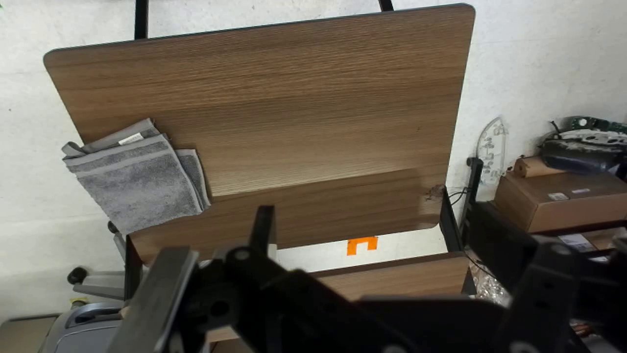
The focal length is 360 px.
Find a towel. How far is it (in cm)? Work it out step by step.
Location: (137, 184)
Opposite edges: (88, 192), (198, 159)
Size in pixels = √((198 - 88)² + (192 - 159)²) = 115 px
Physical size ≈ 18.3 cm
Depth = focal length · physical size / size in pixels = 360 · 18.3 / 115 = 57.3 cm
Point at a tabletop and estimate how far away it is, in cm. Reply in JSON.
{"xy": [304, 98], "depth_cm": 55.3}
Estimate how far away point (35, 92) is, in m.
1.020
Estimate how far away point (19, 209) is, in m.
1.222
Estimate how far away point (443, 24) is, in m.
0.510
